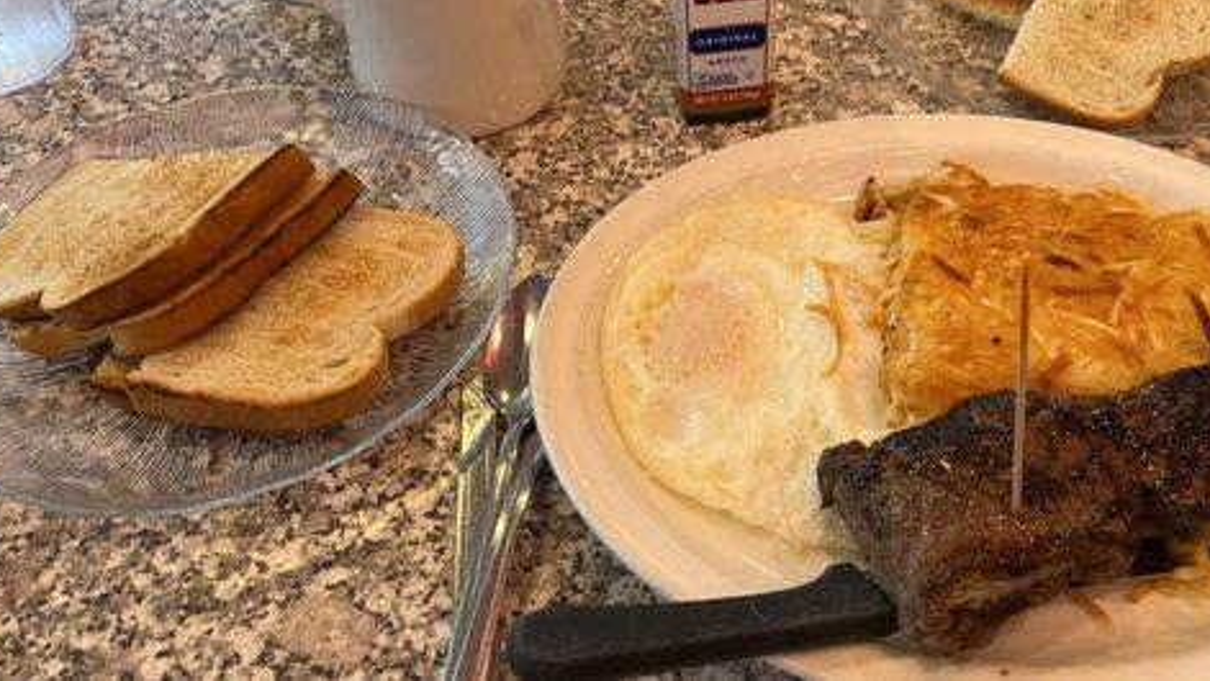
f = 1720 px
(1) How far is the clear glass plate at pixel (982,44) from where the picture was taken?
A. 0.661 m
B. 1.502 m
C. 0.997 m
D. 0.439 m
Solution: A. 0.661 m
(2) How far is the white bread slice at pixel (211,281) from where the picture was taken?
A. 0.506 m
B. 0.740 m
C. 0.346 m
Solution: A. 0.506 m
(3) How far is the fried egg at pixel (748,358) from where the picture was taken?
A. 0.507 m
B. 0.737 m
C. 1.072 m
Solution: A. 0.507 m
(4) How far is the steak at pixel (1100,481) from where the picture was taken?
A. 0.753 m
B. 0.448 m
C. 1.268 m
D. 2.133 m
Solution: B. 0.448 m
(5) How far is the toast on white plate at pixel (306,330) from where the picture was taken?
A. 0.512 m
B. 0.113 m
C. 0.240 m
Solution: A. 0.512 m
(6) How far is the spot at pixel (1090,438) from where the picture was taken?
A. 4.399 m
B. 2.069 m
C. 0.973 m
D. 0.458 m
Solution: D. 0.458 m
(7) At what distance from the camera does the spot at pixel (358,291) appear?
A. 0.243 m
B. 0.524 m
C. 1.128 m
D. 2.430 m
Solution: B. 0.524 m
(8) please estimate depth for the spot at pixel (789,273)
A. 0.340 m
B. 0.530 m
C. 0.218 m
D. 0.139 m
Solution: B. 0.530 m
